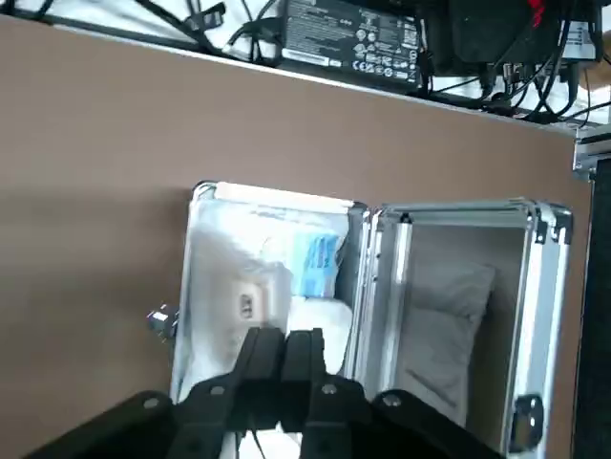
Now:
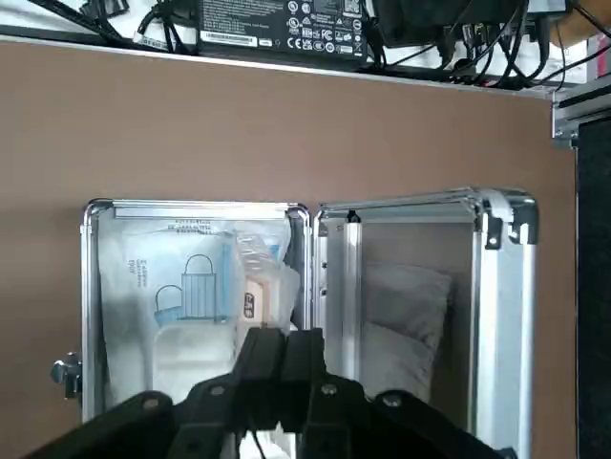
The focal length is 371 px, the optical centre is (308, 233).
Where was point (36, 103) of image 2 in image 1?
[140, 96]
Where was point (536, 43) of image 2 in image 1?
[565, 84]
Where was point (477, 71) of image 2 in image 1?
[512, 104]
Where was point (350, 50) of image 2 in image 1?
[405, 76]
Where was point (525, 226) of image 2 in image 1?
[563, 229]
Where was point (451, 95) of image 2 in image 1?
[489, 123]
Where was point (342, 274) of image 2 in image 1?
[391, 266]
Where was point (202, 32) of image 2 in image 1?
[284, 50]
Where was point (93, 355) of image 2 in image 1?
[185, 312]
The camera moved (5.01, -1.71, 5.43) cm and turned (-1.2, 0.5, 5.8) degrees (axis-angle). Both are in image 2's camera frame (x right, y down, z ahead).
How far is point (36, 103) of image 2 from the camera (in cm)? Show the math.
In image 1: (140, 96)
Lens distortion: small
Without the rotation = (140, 96) rotated by (1.2, -0.5, -5.8) degrees = (121, 105)
Disparity in x = 121 − 36 = 85 px
Pixels from centre = 121 − 308 = -187 px
Depth = (focal length × move right − pixels from centre × move ahead) / disparity = (371 × 5.01 − (-187) × 5.43) / 85 = (1858.71 − (-1015.41)) / 85 = 2874.12 / 85 = 33.8 cm
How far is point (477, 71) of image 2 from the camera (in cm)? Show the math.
In image 1: (512, 104)
Lens distortion: small
Without the rotation = (512, 104) rotated by (1.2, -0.5, -5.8) degrees = (495, 76)
Disparity in x = 495 − 477 = 18 px
Pixels from centre = 495 − 308 = 187 px
Depth = (focal length × move right − pixels from centre × move ahead) / disparity = (371 × 5.01 − 187 × 5.43) / 18 = (1858.71 − 1015.41) / 18 = 843.3 / 18 = 46.8 cm
